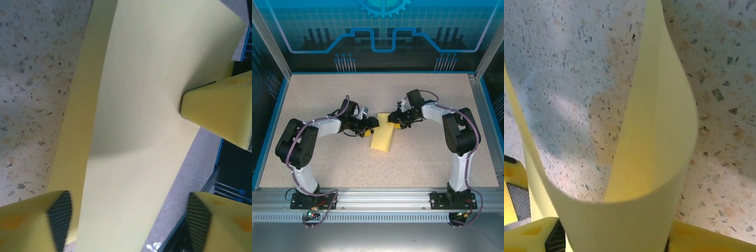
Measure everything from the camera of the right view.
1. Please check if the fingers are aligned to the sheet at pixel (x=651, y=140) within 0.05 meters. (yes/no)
yes
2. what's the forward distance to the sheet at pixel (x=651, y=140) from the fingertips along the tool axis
About 4.3 centimeters along the axis.
